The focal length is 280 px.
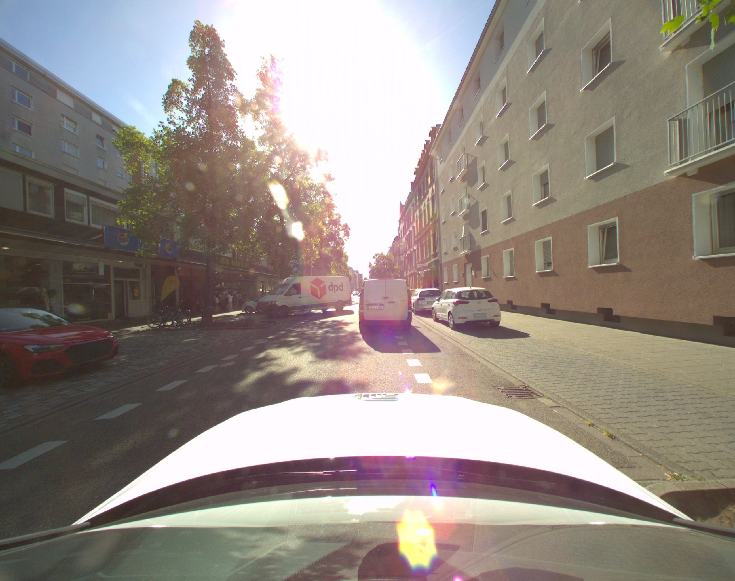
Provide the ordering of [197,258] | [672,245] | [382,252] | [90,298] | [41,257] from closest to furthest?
[672,245] → [41,257] → [90,298] → [197,258] → [382,252]

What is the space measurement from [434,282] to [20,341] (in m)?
29.2

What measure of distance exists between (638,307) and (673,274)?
46.4 inches

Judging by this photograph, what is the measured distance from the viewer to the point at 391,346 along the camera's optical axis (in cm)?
723

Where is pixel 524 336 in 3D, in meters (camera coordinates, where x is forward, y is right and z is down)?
(7.98, 4.40, 1.35)

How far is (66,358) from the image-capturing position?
5244 mm

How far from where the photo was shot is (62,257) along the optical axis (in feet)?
41.4

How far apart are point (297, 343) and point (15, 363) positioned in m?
5.25

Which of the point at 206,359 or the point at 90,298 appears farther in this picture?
the point at 90,298

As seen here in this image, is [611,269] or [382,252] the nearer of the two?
[611,269]

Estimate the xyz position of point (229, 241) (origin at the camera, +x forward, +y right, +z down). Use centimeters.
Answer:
(1271, -661, -217)

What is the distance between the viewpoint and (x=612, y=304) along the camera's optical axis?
26.5 feet

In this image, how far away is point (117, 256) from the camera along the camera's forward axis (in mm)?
13449

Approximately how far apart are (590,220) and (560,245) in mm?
1551

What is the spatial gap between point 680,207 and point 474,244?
12224 mm

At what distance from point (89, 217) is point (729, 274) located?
23.2m

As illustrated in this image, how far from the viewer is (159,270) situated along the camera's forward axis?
19132 mm

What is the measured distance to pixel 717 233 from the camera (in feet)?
19.9

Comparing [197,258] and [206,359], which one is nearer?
[206,359]

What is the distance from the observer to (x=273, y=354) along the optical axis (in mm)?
6897

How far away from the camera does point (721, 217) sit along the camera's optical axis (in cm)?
604

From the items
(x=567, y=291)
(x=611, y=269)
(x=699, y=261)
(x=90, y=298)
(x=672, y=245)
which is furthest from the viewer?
(x=90, y=298)

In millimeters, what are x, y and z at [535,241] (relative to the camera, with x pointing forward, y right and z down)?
(11716, 6925, -1978)
